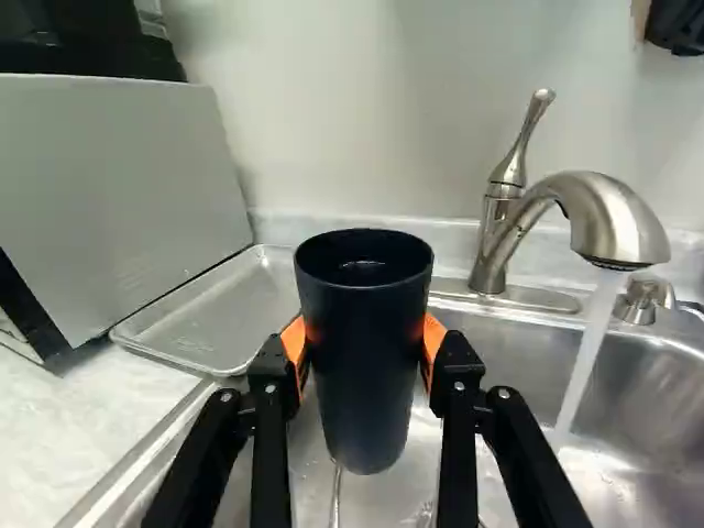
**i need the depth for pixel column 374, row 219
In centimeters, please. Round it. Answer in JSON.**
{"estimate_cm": 52}

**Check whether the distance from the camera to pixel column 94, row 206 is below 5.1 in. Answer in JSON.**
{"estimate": false}

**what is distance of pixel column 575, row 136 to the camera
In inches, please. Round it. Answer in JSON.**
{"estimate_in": 15}

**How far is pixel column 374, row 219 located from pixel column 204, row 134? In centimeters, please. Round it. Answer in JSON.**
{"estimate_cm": 33}

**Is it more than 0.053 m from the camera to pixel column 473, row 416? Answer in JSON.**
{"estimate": true}

